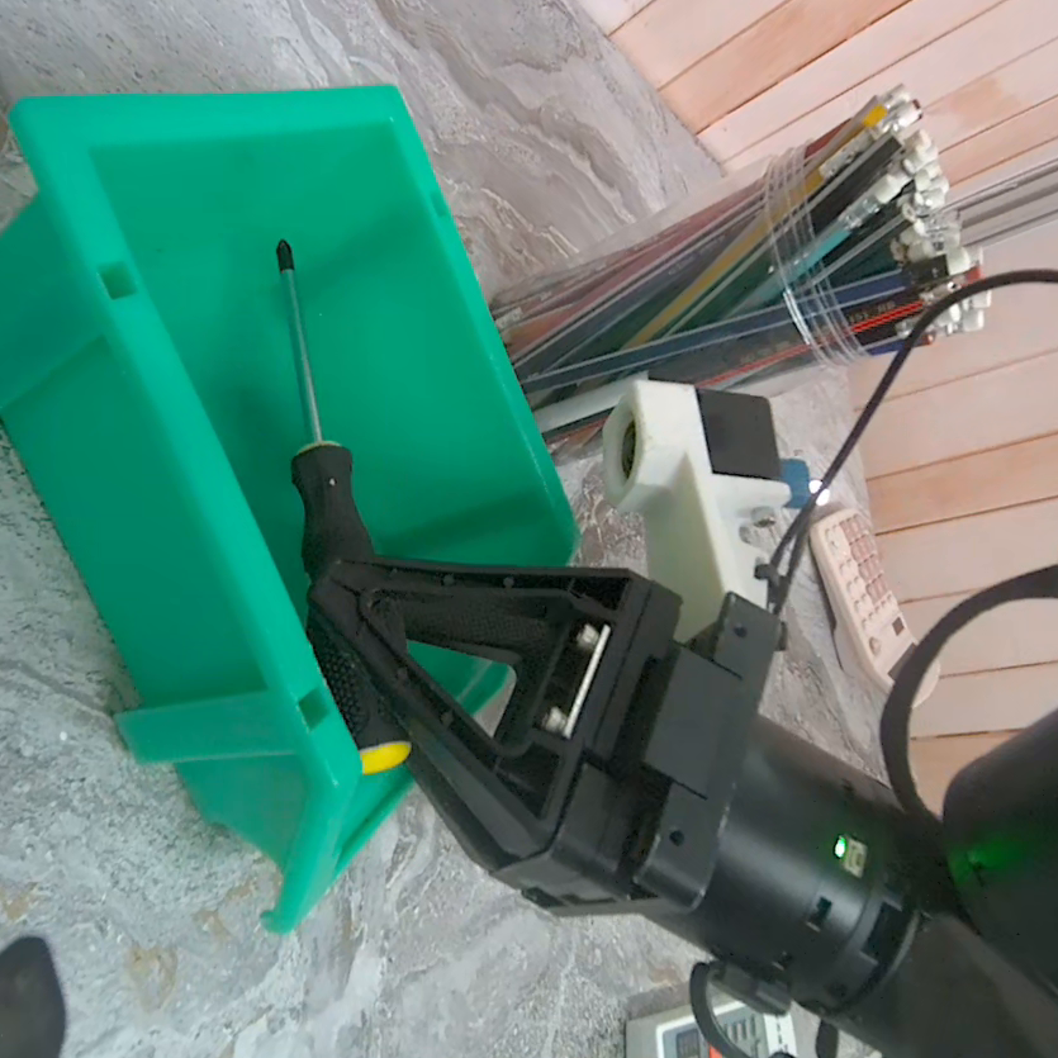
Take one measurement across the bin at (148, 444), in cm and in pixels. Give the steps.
Real span ≈ 13.3 cm
Edge pixels: (71, 559), (499, 338)
Span in pixels = √((499 - 71)² + (559 - 338)²) = 482 px
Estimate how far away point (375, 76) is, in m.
0.368
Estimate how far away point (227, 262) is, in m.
0.277
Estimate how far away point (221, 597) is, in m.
0.185
